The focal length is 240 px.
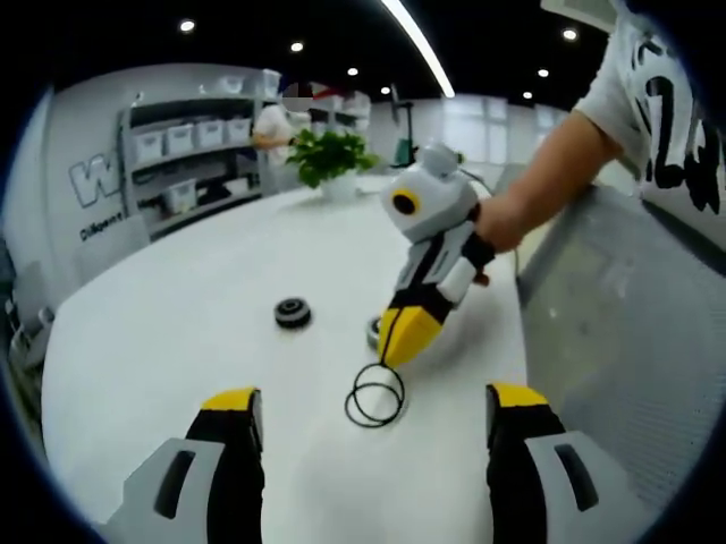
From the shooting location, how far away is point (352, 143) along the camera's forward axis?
802 mm

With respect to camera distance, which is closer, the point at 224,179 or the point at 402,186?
the point at 402,186

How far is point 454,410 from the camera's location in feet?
0.528

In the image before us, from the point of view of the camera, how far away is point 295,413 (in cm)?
16.4

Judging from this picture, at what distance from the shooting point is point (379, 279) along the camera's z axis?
0.349 metres

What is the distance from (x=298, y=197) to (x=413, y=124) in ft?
15.042

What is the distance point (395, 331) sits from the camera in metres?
0.173

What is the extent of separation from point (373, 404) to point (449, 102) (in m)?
5.591

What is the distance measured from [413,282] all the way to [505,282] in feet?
0.671

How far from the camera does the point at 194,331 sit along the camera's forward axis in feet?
0.805

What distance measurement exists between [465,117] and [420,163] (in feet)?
17.375

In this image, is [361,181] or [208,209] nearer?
[361,181]

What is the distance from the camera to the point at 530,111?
10.559 feet

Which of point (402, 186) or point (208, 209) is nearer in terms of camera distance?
point (402, 186)

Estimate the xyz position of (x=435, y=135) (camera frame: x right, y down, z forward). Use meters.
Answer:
(1.348, -3.027, 4.303)

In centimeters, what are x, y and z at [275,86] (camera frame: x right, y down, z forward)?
(-112.7, -227.3, 200.3)

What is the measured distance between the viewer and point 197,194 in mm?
1828

